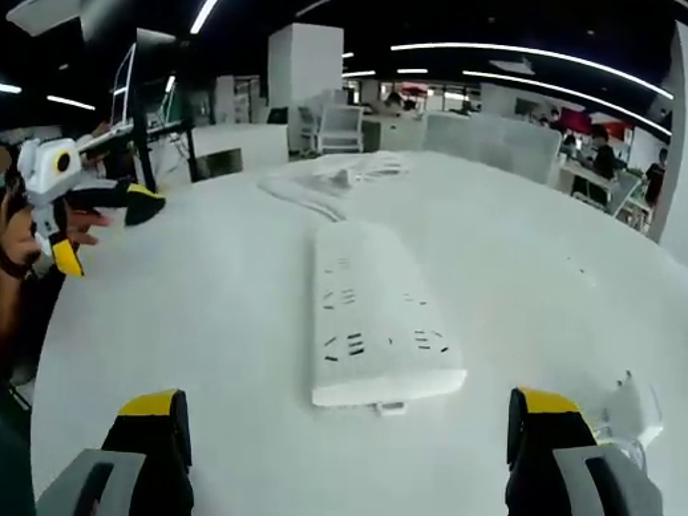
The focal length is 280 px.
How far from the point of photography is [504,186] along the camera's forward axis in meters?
0.609

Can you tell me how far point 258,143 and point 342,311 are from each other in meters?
2.057

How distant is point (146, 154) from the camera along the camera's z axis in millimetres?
723

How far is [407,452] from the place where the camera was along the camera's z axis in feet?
0.398

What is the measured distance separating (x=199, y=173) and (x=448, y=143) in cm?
168.8

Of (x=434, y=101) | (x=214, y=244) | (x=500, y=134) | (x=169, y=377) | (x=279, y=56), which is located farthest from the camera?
(x=434, y=101)

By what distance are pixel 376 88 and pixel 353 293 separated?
18.554ft

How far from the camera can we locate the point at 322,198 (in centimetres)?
45.4

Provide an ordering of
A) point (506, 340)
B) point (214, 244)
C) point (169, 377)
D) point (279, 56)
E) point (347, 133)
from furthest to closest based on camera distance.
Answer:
1. point (279, 56)
2. point (347, 133)
3. point (214, 244)
4. point (506, 340)
5. point (169, 377)

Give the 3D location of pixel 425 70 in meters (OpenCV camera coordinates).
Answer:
(1.534, -3.627, 4.354)

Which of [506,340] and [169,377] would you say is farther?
[506,340]

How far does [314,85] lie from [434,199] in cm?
459.2

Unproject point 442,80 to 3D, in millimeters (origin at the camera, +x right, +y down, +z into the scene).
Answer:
(1829, -3387, 4280)

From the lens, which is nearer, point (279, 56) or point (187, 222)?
point (187, 222)

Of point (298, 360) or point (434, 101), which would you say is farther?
point (434, 101)

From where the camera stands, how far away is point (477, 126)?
1.028 meters

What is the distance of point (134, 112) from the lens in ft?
1.845

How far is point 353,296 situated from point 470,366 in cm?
9.8

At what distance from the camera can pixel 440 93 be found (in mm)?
4401

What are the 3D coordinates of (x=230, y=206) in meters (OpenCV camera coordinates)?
(-0.189, -0.088, 0.437)

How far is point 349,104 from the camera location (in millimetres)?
3569

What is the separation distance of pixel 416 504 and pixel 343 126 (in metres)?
3.156

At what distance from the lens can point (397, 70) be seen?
15.280 ft
